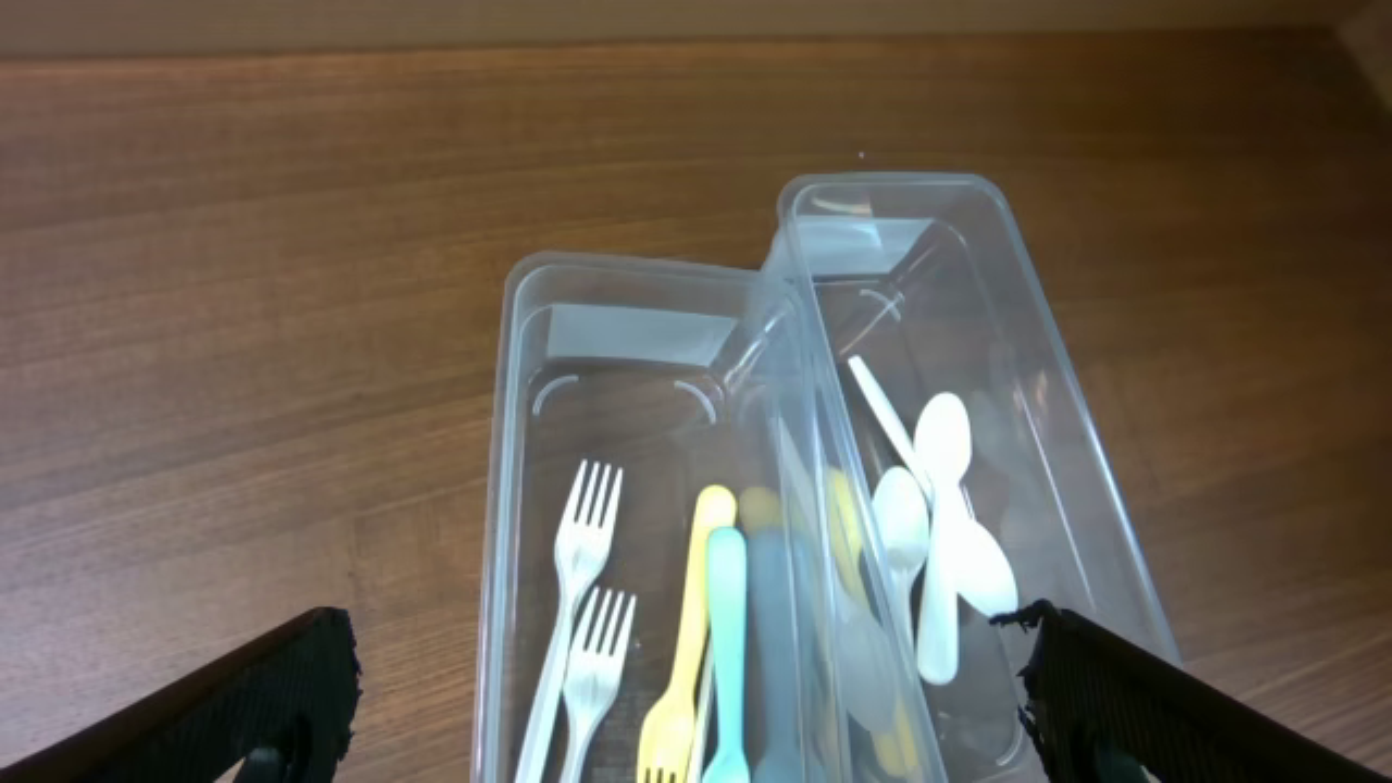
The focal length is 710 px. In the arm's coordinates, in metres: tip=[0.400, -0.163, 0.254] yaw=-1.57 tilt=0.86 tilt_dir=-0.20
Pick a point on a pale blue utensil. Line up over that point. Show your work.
Pale blue utensil: pixel (727, 557)
Where the gripper would land: (565, 665)
Offset right in the image: about 0.076 m
Offset up in the image: about 0.052 m
Image right, in the arm's axes = (cos(yaw), sin(yaw)) = (cos(-1.57), sin(-1.57)) = (0.001, -1.000)
Image up, in the arm's axes = (-sin(yaw), cos(yaw)) = (1.000, 0.001)
Move = offset right * image right + offset up * image up = 0.076 * (0.001, -1.000) + 0.052 * (1.000, 0.001) = (0.052, -0.076) m
New position = tip + move = (0.400, -0.163) + (0.052, -0.076) = (0.452, -0.239) m
Length of the move = sqrt(0.052^2 + (-0.076)^2) = 0.092 m
Lined up before moving (within 0.02 m)? 0.092 >= 0.02, so no
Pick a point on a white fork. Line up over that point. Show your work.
White fork: pixel (597, 653)
Where the gripper would land: (565, 665)
Offset right in the image: about 0.015 m
Offset up in the image: about 0.005 m
Image right, in the arm's axes = (cos(yaw), sin(yaw)) = (cos(-1.57), sin(-1.57)) = (0.001, -1.000)
Image up, in the arm's axes = (-sin(yaw), cos(yaw)) = (1.000, 0.001)
Move = offset right * image right + offset up * image up = 0.015 * (0.001, -1.000) + 0.005 * (1.000, 0.001) = (0.005, -0.015) m
New position = tip + move = (0.400, -0.163) + (0.005, -0.015) = (0.405, -0.178) m
Length of the move = sqrt(0.005^2 + (-0.015)^2) = 0.016 m
Lined up before moving (within 0.02 m)? 0.016 < 0.02, so yes
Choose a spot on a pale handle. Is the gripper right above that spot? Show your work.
Pale handle: pixel (712, 518)
Where the gripper would land: (565, 665)
Offset right in the image: about 0.069 m
Offset up in the image: about 0.072 m
Image right, in the arm's axes = (cos(yaw), sin(yaw)) = (cos(-1.57), sin(-1.57)) = (0.001, -1.000)
Image up, in the arm's axes = (-sin(yaw), cos(yaw)) = (1.000, 0.001)
Move = offset right * image right + offset up * image up = 0.069 * (0.001, -1.000) + 0.072 * (1.000, 0.001) = (0.072, -0.069) m
New position = tip + move = (0.400, -0.163) + (0.072, -0.069) = (0.472, -0.232) m
Length of the move = sqrt(0.072^2 + (-0.069)^2) = 0.100 m
Lined up (within 0.02 m)? 0.100 >= 0.02, so no
